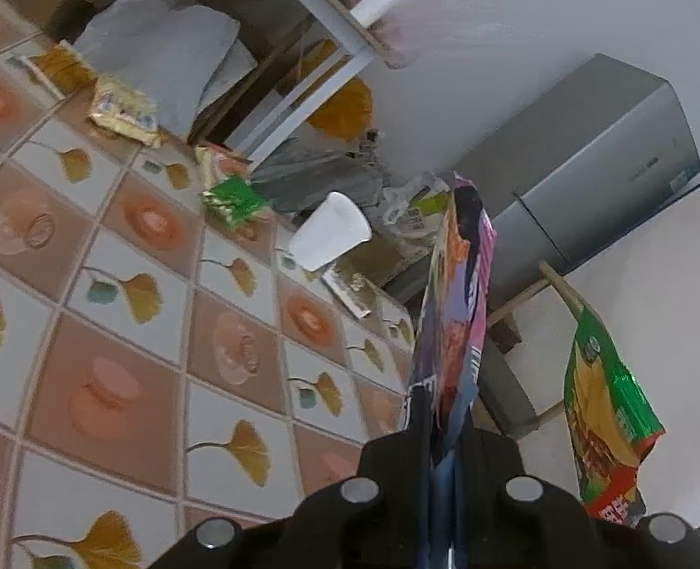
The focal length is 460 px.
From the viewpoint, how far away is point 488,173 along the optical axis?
80.67 inches

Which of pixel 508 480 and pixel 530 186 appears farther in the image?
pixel 530 186

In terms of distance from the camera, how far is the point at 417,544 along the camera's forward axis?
6.4 cm

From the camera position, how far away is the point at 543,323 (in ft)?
5.909

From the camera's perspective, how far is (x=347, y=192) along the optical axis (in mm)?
1548

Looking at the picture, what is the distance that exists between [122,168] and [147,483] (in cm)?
29.9

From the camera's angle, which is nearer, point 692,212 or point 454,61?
point 692,212

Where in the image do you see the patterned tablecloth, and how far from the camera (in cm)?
[60, 312], 25.5 cm

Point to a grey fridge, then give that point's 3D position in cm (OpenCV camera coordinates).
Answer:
[588, 178], at (101.0, -46.6, 173.9)

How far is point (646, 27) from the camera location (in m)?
1.822

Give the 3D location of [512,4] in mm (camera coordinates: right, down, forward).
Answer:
(722, -1366, 1805)

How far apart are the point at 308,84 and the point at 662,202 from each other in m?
1.706

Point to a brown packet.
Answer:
[64,65]

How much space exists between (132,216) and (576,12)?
2345mm

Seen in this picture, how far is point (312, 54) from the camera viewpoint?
154.6 centimetres

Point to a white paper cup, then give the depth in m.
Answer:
(332,232), 0.548 m

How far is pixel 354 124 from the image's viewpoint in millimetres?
1765

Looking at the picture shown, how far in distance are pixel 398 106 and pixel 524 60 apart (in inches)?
26.93

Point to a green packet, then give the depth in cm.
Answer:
(235, 197), 47.8 cm

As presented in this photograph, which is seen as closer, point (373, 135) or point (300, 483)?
point (300, 483)

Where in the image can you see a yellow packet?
(123, 109)

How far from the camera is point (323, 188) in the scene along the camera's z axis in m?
1.495

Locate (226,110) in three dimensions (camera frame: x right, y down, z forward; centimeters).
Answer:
(-46.3, -61.7, 152.9)
